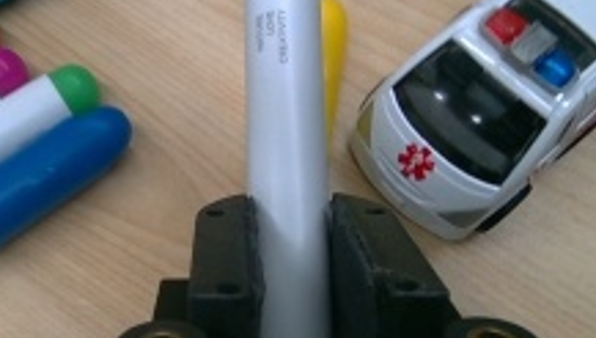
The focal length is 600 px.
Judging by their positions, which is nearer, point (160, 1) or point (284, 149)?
point (284, 149)

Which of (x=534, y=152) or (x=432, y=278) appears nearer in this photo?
(x=432, y=278)

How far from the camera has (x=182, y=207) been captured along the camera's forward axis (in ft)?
0.491

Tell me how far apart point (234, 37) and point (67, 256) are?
0.247ft

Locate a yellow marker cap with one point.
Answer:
[333, 37]

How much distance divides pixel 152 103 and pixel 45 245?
0.154 feet

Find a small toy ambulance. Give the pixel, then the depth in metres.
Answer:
(503, 89), 0.127 metres

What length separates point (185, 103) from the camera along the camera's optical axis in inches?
6.30

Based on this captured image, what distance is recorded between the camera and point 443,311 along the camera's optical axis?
0.074 metres

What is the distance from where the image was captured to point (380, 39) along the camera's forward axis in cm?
17.1

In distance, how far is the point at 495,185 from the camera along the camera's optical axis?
0.434ft

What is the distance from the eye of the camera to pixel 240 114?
0.160 meters

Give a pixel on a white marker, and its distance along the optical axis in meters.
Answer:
[281,78], 0.112 meters

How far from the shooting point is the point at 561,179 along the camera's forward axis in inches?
6.27

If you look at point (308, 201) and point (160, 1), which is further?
point (160, 1)

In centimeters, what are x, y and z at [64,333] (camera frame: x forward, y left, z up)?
(13.6, 5.6, -3.9)

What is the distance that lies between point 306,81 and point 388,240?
3.9 cm

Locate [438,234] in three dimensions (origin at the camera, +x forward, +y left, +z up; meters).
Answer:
(0.147, -0.033, -0.016)

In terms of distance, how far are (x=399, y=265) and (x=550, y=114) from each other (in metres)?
0.063

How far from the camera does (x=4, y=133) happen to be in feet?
0.456
